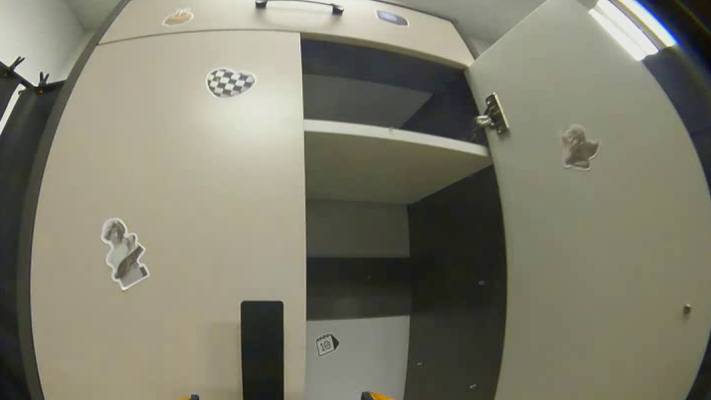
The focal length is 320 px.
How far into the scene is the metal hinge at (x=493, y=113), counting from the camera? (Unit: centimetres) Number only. 36.2
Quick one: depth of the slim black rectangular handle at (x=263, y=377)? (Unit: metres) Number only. 0.169
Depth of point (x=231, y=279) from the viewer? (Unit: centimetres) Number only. 21.6
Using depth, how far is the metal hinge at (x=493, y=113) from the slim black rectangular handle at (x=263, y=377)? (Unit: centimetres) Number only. 39.7
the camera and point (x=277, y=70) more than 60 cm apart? no
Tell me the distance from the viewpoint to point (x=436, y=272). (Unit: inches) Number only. 19.6
